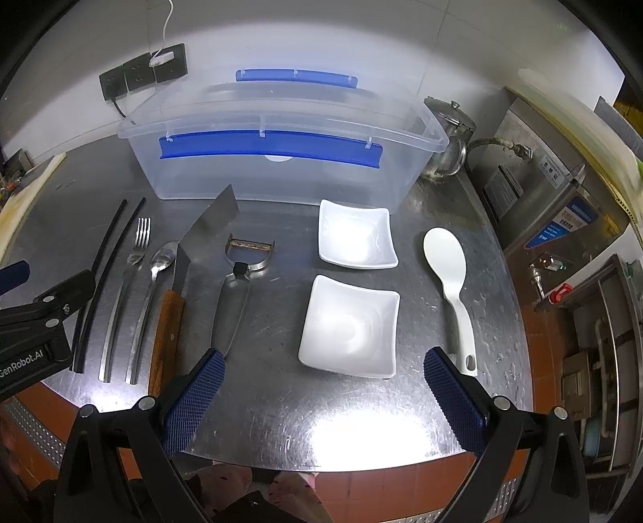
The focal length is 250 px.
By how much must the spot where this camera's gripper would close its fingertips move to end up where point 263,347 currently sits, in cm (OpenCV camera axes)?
(-5.5, 3.1, 9.5)

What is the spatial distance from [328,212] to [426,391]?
0.231 m

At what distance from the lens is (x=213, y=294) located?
243mm

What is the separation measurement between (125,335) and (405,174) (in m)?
0.364

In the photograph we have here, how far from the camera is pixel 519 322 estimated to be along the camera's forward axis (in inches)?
10.75

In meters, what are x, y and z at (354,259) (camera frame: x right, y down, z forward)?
(0.039, -0.019, 0.274)

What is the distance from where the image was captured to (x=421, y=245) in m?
0.302

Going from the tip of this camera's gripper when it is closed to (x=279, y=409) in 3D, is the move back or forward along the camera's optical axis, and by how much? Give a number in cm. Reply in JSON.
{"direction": "forward", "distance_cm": 7.1}

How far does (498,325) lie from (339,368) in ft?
0.761

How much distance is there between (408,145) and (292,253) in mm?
170

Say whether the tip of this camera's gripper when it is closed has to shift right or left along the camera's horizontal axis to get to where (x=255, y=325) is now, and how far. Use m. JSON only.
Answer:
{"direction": "left", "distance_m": 0.063}

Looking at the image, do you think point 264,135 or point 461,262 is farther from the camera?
point 461,262

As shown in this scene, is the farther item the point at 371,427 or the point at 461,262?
the point at 461,262

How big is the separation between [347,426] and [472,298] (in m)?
0.219

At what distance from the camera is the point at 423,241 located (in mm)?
301

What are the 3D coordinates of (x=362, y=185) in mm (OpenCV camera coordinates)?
(50, -106, 274)

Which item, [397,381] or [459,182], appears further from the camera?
[459,182]

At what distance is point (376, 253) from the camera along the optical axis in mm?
280

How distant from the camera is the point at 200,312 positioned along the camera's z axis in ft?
0.764

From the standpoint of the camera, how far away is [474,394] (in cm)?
6.5

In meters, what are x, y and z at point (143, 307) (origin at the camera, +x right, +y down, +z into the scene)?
(-0.194, 0.034, 0.221)

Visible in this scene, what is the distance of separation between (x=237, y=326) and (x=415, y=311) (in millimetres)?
189

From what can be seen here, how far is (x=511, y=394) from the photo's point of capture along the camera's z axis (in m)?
0.224

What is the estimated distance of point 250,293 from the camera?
0.247 meters

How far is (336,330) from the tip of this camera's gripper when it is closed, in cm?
9.5
